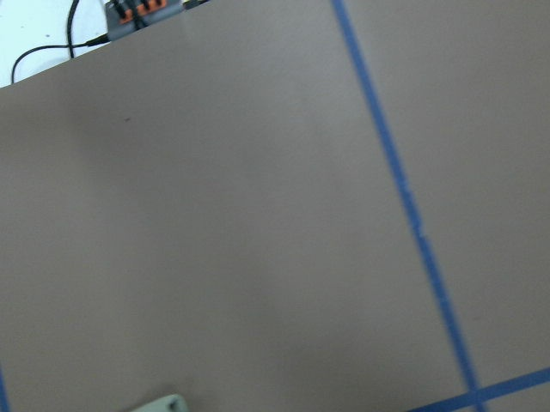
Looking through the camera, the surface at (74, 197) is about 37 centimetres away.
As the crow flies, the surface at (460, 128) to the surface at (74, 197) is 35 centimetres.
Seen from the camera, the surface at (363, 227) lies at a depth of 34 centimetres.
